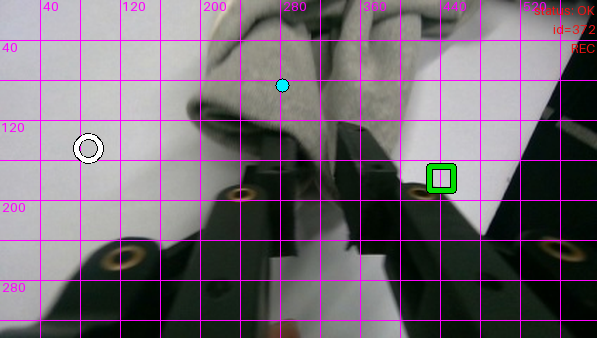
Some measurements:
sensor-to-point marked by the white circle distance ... 0.117 m
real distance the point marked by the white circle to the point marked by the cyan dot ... 0.079 m
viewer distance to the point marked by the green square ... 0.135 m
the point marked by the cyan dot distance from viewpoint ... 0.117 m
